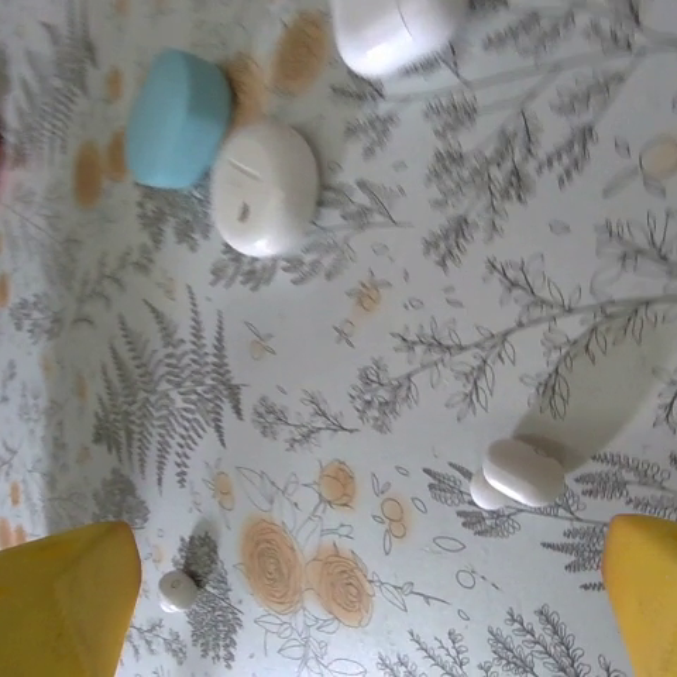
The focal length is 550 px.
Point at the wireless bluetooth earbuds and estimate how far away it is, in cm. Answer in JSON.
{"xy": [519, 473], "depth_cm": 13.9}
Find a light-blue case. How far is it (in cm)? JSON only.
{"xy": [178, 119], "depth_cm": 21.8}
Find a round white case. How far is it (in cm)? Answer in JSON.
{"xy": [265, 188], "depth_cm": 19.0}
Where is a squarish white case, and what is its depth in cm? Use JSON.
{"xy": [389, 28], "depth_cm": 15.5}
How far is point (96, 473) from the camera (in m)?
0.338
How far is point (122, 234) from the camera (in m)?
0.303
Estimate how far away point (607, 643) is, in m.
0.141
